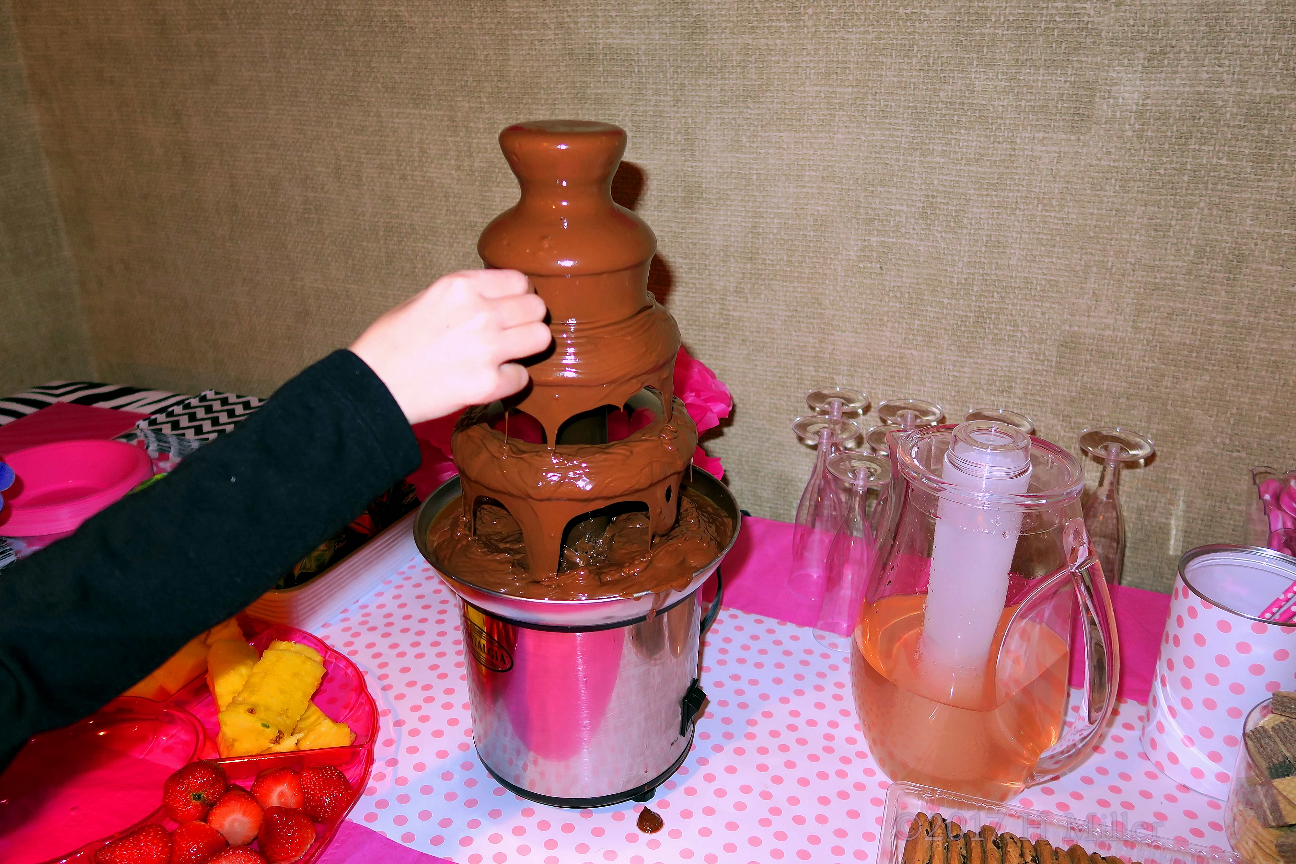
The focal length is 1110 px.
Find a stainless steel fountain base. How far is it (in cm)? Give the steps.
Location: (581, 682)
Endpoints: (464, 653), (698, 710)
Span in pixels = sqrt((698 - 464)**2 + (710 - 653)**2) = 241 px
Real span ~ 15.5 cm
Depth = focal length * real span / span in pixels = 1110 * 15.5 / 241 = 71.4 cm
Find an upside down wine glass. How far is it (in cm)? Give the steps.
Location: (853, 546)
Endpoints: (832, 649), (869, 455)
Span in pixels = sqrt((869 - 832)**2 + (649 - 455)**2) = 197 px
Real span ~ 16.1 cm
Depth = focal length * real span / span in pixels = 1110 * 16.1 / 197 = 90.7 cm
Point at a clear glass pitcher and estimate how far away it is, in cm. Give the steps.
Location: (983, 616)
Endpoints: (980, 797), (985, 421)
Span in pixels = sqrt((985 - 980)**2 + (797 - 421)**2) = 376 px
Real span ~ 23.7 cm
Depth = focal length * real span / span in pixels = 1110 * 23.7 / 376 = 70.0 cm
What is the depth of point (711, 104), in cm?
97.4
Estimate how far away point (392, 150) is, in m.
1.117
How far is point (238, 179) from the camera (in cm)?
122.1
